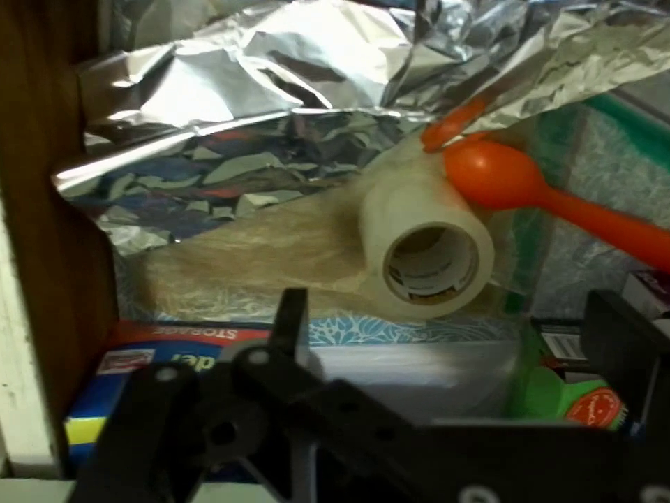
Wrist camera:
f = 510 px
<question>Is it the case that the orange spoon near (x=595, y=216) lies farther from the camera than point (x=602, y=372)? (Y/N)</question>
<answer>Y</answer>
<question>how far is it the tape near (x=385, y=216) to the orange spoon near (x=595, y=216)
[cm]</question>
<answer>Approximately 12.0 centimeters.</answer>
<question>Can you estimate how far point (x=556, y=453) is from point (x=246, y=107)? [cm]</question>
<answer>About 19.0 centimeters.</answer>
